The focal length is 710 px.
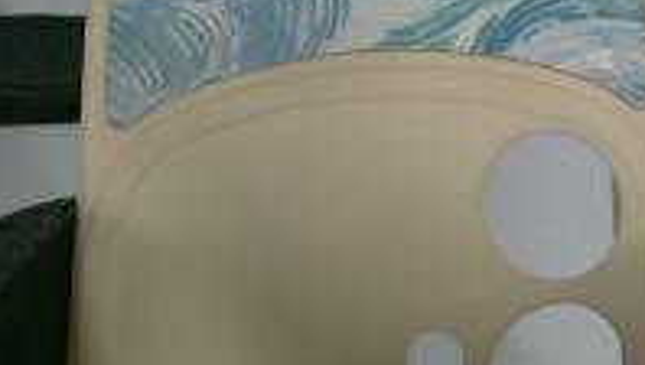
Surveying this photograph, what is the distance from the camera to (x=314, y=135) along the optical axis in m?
0.078

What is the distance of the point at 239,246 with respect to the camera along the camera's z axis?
0.255ft

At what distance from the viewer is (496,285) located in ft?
0.249

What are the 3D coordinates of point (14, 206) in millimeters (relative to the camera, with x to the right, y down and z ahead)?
(-108, 9, 247)

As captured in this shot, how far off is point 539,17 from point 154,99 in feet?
0.145

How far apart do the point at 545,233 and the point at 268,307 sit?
17.0 cm

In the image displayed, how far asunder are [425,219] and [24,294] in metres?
0.042

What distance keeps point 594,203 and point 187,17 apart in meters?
0.180

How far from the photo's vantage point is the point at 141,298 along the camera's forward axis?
0.078 m

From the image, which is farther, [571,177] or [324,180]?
[571,177]

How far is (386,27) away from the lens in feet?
0.259

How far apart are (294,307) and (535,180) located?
16.9 centimetres

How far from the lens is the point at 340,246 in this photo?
0.077m

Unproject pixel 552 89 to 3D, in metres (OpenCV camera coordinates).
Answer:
(0.025, -0.010, 0.079)

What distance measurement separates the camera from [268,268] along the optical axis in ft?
0.254

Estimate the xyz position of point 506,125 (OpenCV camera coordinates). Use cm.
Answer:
(2.0, -0.6, 7.8)

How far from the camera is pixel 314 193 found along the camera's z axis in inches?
3.05

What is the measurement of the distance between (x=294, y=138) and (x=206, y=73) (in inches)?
0.50

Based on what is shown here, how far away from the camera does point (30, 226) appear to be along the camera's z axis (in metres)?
0.077

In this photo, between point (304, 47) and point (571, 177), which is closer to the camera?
point (304, 47)
